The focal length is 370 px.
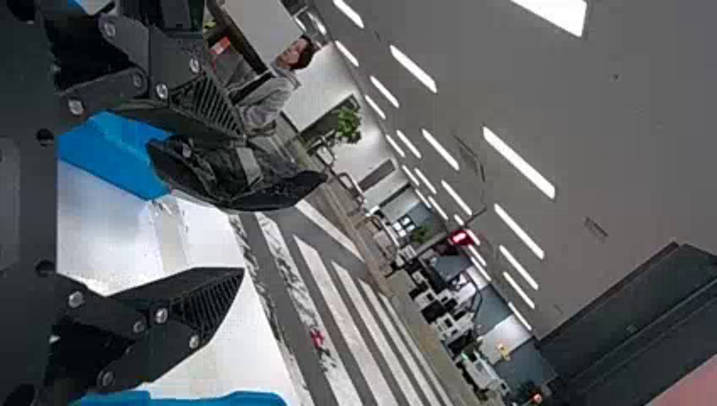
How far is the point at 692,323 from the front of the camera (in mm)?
1277

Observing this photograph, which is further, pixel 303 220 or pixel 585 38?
pixel 303 220

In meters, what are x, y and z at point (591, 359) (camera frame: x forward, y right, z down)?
(1.318, 0.821, 0.573)

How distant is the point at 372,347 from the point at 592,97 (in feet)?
10.037

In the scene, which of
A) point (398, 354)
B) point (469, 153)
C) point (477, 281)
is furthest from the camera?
point (477, 281)

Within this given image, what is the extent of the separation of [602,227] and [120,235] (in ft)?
14.418

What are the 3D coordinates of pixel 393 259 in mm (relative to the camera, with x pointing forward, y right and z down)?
(7838, 616, 1244)

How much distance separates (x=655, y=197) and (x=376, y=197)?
531.6 centimetres

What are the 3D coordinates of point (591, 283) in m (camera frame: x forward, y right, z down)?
(5.058, 3.146, 1.139)

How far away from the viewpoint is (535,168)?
432.3 centimetres

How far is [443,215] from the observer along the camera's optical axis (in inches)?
310.99

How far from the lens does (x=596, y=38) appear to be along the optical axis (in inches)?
92.56

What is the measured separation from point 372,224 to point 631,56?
231.95 inches

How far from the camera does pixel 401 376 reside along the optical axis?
412.6 centimetres

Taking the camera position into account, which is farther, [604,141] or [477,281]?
[477,281]

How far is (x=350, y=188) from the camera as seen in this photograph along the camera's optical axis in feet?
24.896

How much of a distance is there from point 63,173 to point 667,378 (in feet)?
5.860

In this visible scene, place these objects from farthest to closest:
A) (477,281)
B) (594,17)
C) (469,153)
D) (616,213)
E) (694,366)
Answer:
(477,281) → (469,153) → (616,213) → (594,17) → (694,366)

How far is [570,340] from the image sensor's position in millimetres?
1403

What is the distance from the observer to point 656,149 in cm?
250.1

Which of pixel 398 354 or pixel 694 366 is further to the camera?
pixel 398 354

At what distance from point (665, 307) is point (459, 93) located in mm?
3970

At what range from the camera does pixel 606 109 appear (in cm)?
267.3
